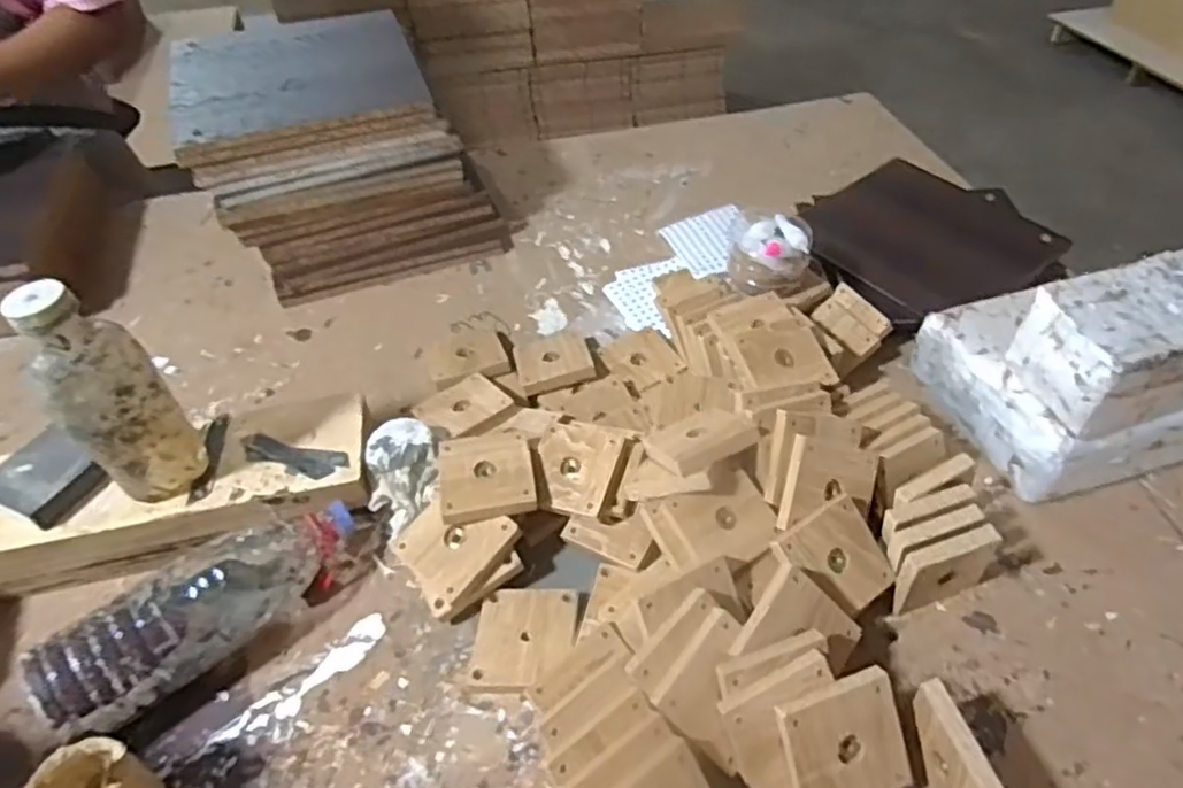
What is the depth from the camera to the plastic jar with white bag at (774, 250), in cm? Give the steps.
Edges: (728, 254), (811, 254)
Physical span across the line of sight ≈ 9.7 cm
Apparent span = 811 - 728 = 83 px
Focal length ≈ 750 px
Depth = focal length · physical span / apparent span = 750 · 9.7 / 83 = 87.7 cm
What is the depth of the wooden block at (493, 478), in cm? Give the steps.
Edges: (437, 486), (535, 470)
Physical span across the line of sight ≈ 9.1 cm
Apparent span = √((535 - 437)² + (486 - 470)²) = 99 px
Depth = focal length · physical span / apparent span = 750 · 9.1 / 99 = 68.9 cm
